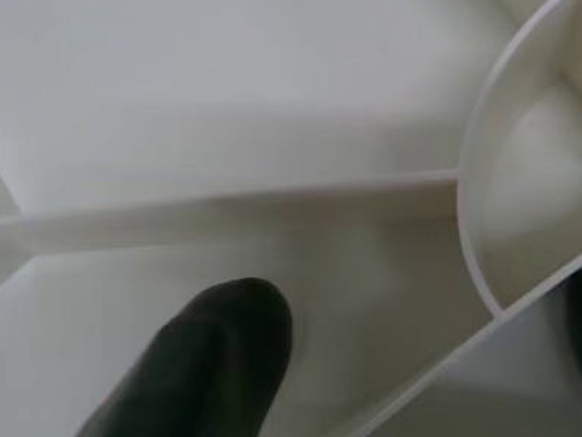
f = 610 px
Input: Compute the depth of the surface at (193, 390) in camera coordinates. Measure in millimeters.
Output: 69 mm
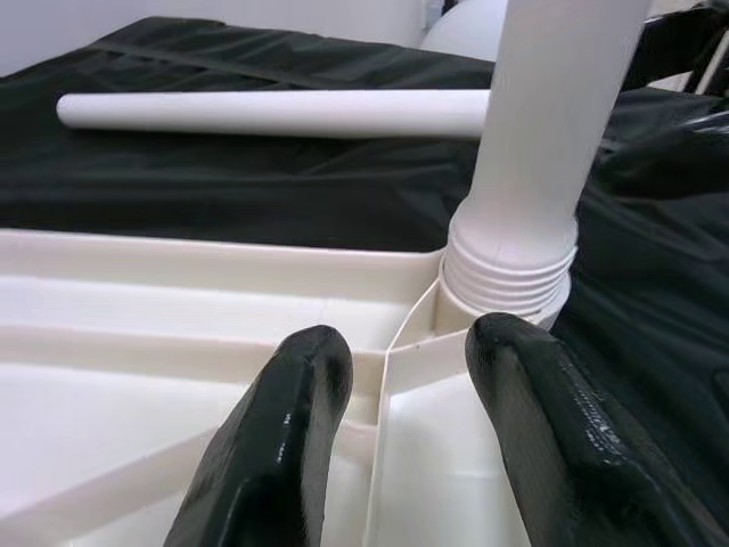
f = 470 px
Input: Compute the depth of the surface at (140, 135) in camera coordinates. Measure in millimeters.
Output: 299 mm
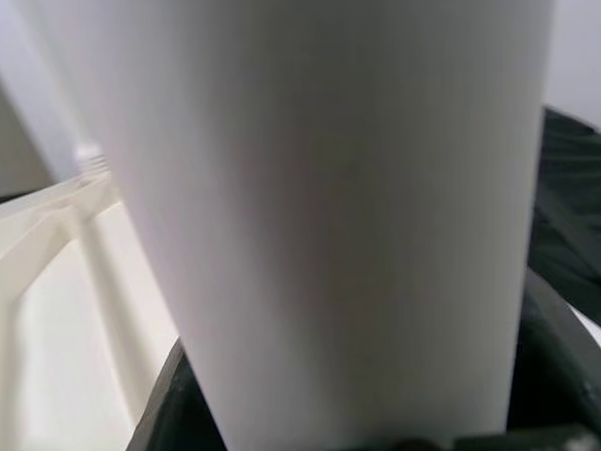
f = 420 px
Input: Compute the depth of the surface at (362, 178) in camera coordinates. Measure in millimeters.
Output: 49 mm
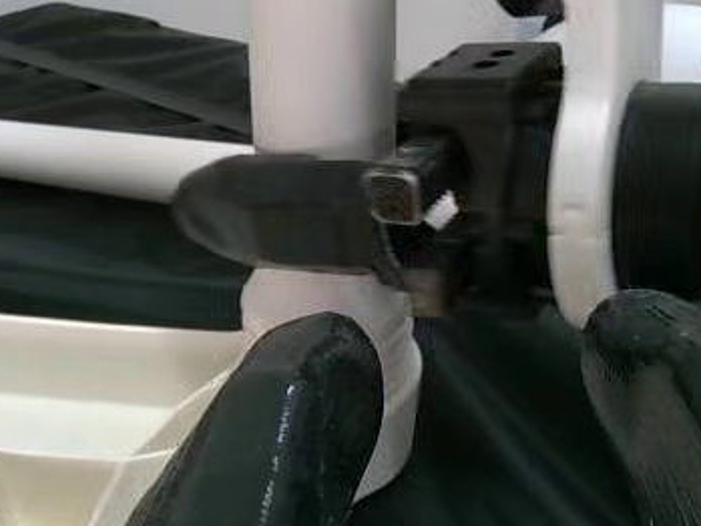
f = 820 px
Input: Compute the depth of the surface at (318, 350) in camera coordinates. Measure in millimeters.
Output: 85 mm
